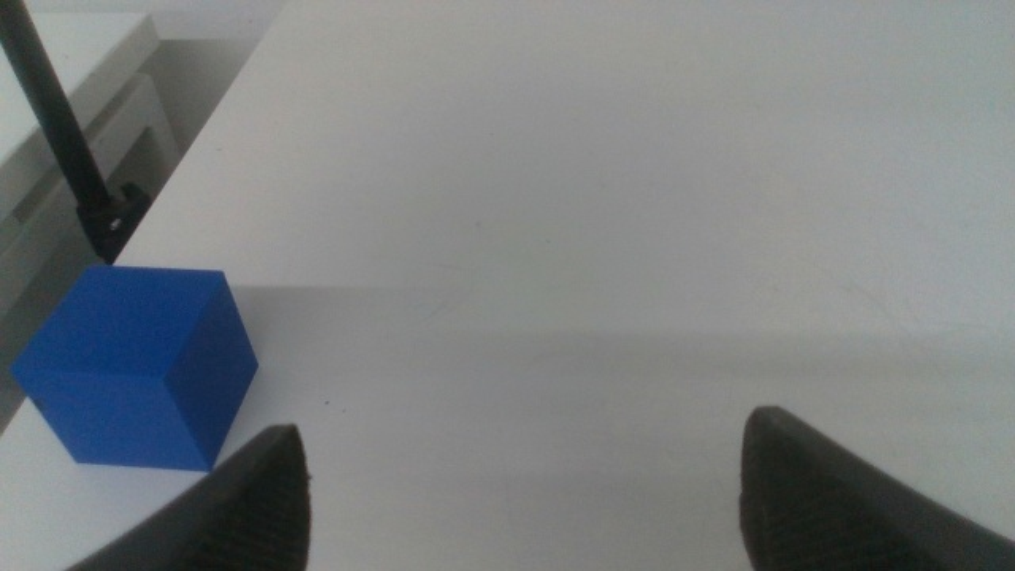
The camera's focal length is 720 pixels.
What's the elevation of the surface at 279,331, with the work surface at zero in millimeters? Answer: It's 0 mm up.
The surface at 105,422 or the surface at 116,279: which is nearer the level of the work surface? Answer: It's the surface at 105,422.
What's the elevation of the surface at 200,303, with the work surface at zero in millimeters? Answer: Its height is 46 mm.
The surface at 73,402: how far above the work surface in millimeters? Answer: It's 32 mm up.
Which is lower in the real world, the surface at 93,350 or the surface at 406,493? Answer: It's the surface at 406,493.
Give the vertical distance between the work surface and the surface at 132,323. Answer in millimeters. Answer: It's 46 mm up.
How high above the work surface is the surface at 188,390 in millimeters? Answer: It's 33 mm up.
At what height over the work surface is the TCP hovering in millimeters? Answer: I'd estimate 100 mm.
